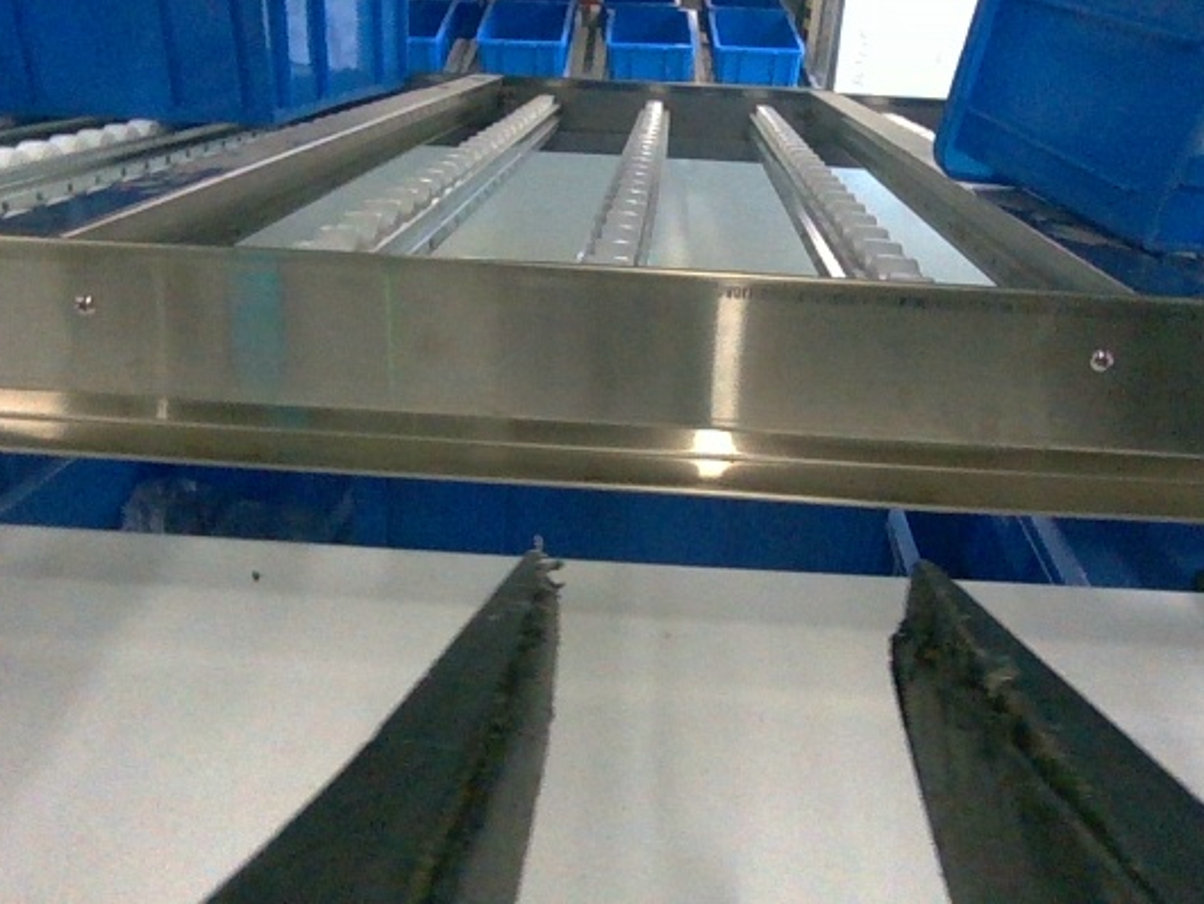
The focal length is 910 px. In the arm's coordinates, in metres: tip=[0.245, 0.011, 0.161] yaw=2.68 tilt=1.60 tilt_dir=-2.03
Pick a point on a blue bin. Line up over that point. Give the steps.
Blue bin: at (1191, 19)
Spot straight below the gripper: below the image
Error right in the image ≈ 0.235 m
Error up in the image ≈ 0.365 m
Image right, in the arm's axes = (cos(yaw), sin(yaw)) = (cos(2.68), sin(2.68)) = (-0.895, 0.445)
Image up, in the arm's axes = (-sin(yaw), cos(yaw)) = (-0.445, -0.895)
Move = error right × image right + error up × image up = 0.235 × (-0.895, 0.445) + 0.365 × (-0.445, -0.895) = (-0.373, -0.222) m
Target = tip + move = (0.245, 0.011) + (-0.373, -0.222) = (-0.128, -0.211) m
Distance to move = √((-0.373)² + (-0.222)²) = 0.434 m
Lined up before the move (within 0.02 m)? 0.434 ≥ 0.02, so no
